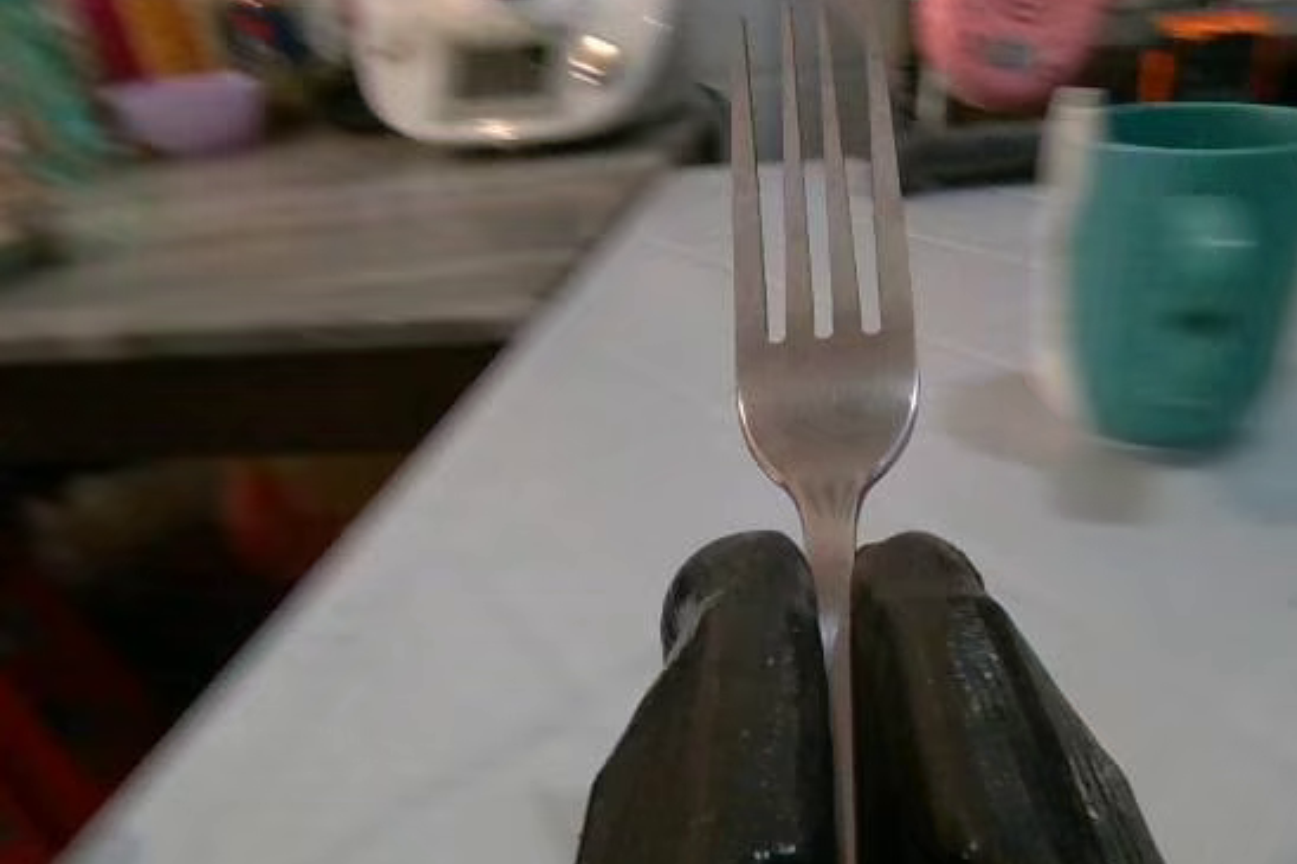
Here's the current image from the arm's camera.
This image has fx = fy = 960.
<question>The smaller lilac bowl at (207,112) less wide than 17cm? Write 1 for yes and 0 for no.</question>
<answer>1</answer>
<question>For the smaller lilac bowl at (207,112) and the fork at (822,401), whose distance to the camera is larger?</question>
<answer>smaller lilac bowl</answer>
